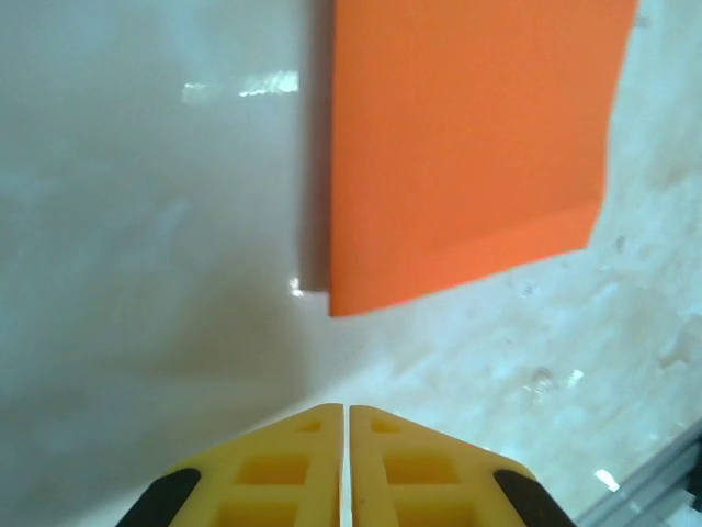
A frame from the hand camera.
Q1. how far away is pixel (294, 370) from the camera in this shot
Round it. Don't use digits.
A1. Ten centimetres

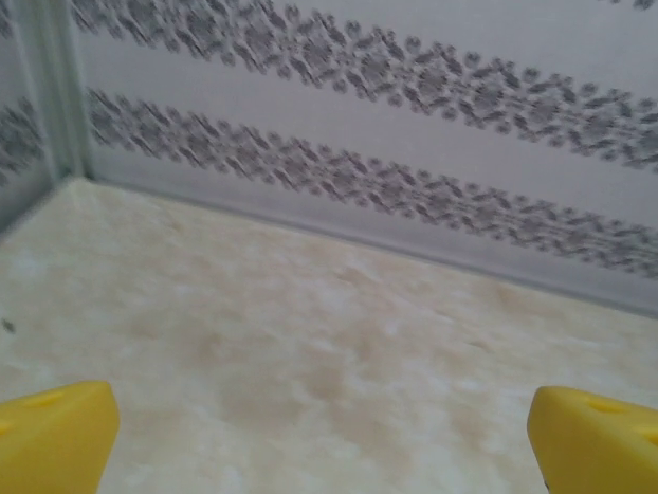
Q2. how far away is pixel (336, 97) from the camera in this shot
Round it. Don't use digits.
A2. Forty-three centimetres

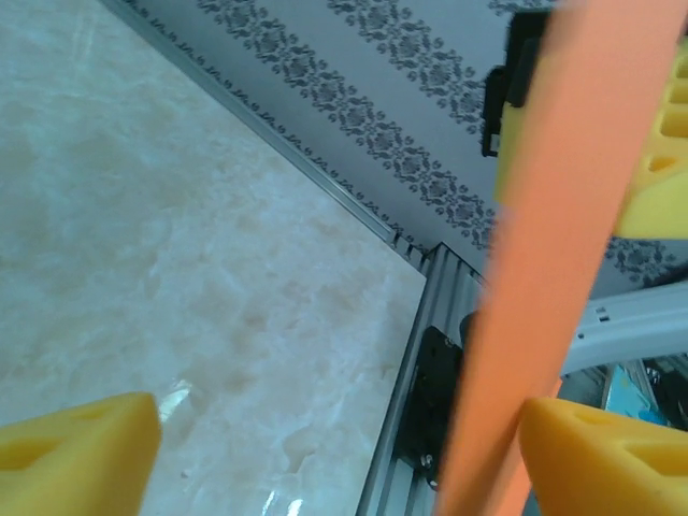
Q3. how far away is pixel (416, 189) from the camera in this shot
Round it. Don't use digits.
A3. Seventy centimetres

